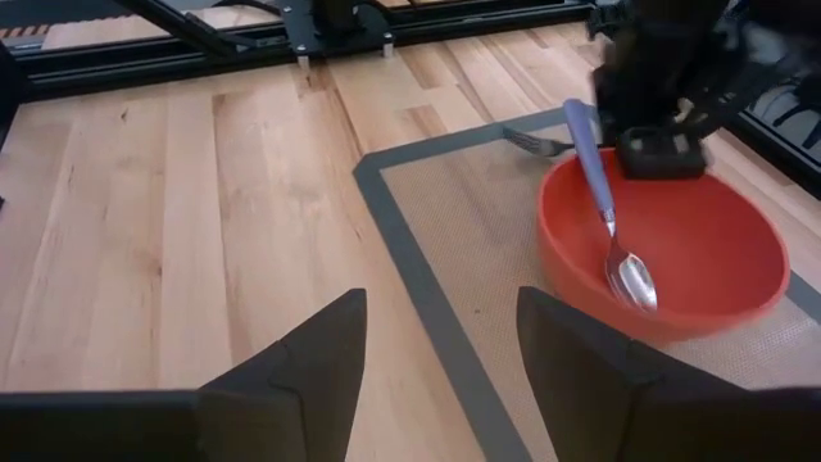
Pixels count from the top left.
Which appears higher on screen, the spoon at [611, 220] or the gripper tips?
The spoon at [611, 220]
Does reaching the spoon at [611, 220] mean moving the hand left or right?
Right
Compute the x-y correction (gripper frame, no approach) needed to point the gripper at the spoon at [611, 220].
13.1 cm to the right; 3.6 cm down
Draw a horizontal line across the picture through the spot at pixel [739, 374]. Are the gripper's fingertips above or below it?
Above
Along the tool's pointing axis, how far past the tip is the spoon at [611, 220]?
About 17.9 cm
